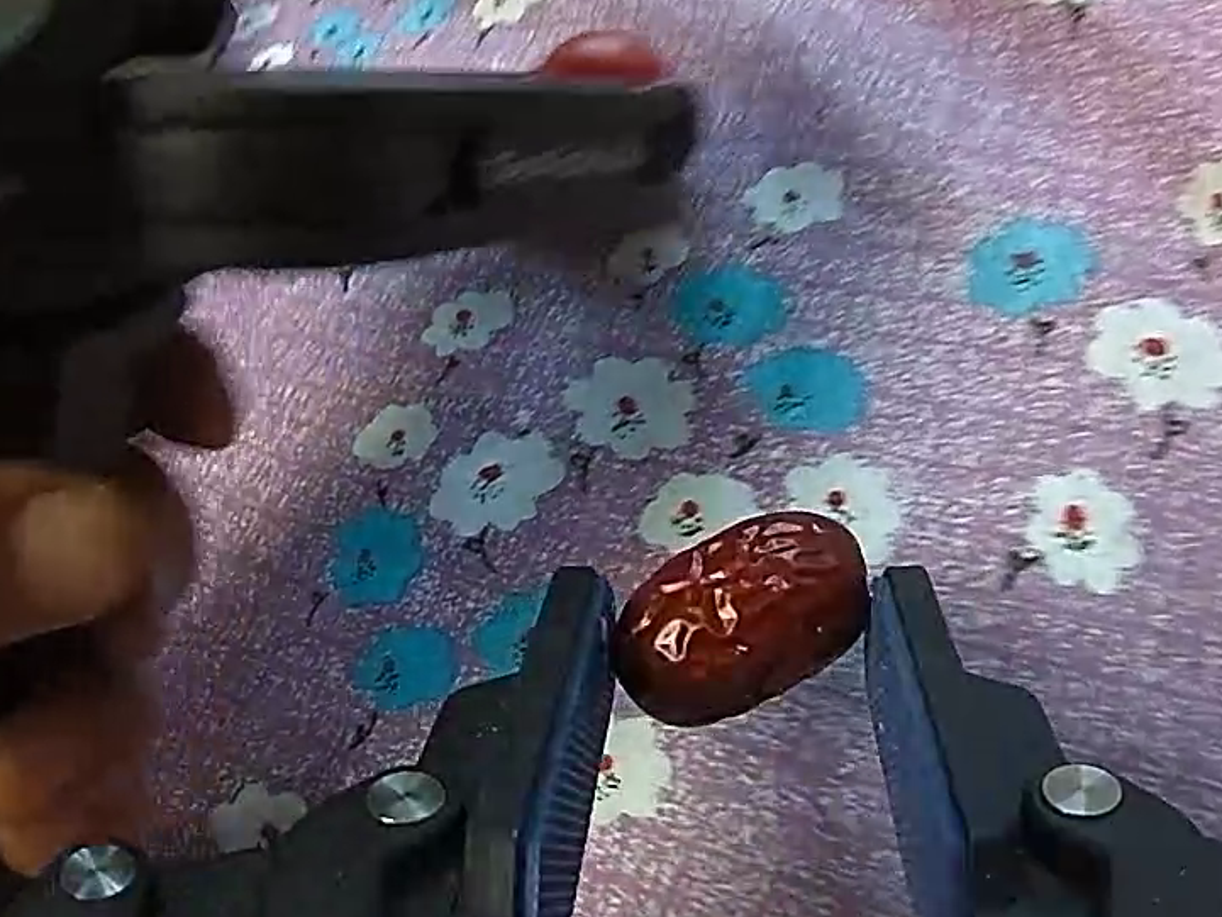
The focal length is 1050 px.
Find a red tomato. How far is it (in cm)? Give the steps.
Location: (616, 53)
Opposite edges: (553, 50), (664, 62)
Size in pixels = √((664 - 553)² + (62 - 50)²) = 112 px
Physical size ≈ 2.5 cm
Depth = focal length · physical size / size in pixels = 1050 · 2.5 / 112 = 23.4 cm
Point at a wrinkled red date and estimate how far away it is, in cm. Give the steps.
Location: (756, 604)
Opposite edges: (703, 542), (779, 694)
Size in pixels = √((779 - 703)² + (694 - 542)²) = 170 px
Physical size ≈ 2.0 cm
Depth = focal length · physical size / size in pixels = 1050 · 2.0 / 170 = 12.4 cm
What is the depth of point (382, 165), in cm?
10.5
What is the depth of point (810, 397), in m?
0.185
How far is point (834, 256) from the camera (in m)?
0.203
